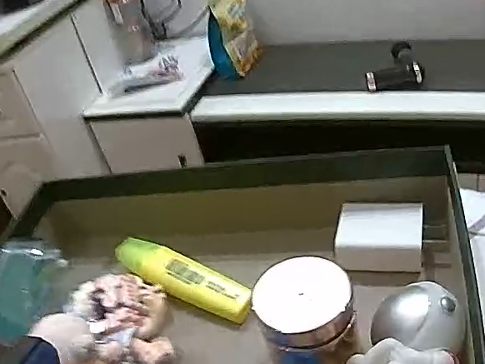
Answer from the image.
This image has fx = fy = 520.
Prompt: Using a depth slice that isolates whichever of the white charger at (380, 235) and the silver astronaut at (412, 361) is nearer, would the slice contain the silver astronaut at (412, 361)?
A) no
B) yes
Response: B)

Prompt: If you push the silver astronaut at (412, 361) toward the centre of the photo, on which side of it are you, right or left?
A) right
B) left
Response: A)

Prompt: Facing the lens head-on, would the white charger at (380, 235) be off to your right or left?
A) right
B) left
Response: B)

Prompt: Which image half, left or right, should the arm drop a lid in so it shares a side with the white charger at (380, 235)?
A) left
B) right
Response: B)

